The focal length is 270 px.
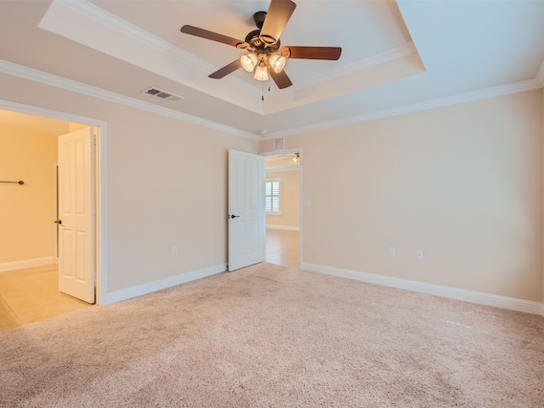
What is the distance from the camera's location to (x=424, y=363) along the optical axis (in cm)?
201

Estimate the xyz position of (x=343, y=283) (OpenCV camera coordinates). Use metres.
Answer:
(1.08, 1.19, 3.96)

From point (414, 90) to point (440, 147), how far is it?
0.86 m

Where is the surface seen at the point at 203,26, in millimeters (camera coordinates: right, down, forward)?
(-632, -1640, 2473)

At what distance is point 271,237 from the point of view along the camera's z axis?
8830 mm

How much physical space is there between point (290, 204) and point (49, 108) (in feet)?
27.5

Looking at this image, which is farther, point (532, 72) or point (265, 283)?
point (265, 283)

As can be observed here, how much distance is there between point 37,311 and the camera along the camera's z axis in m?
3.11

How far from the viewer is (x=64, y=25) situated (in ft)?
6.90

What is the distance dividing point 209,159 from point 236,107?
1.11 m

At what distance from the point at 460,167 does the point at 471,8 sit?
6.46 feet

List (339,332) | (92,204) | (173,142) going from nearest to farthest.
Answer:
(339,332) → (92,204) → (173,142)

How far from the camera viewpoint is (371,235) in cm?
402

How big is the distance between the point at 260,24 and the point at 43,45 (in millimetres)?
1793

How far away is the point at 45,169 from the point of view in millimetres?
5312

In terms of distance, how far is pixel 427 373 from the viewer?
1.91 meters

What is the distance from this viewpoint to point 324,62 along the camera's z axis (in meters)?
3.03

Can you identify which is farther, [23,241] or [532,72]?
[23,241]

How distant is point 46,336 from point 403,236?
4188 mm

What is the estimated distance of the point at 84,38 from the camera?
221cm

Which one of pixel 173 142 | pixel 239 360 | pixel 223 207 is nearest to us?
pixel 239 360

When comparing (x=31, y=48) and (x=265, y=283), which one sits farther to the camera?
(x=265, y=283)

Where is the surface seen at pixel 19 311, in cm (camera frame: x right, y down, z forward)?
(-287, 122, 310)
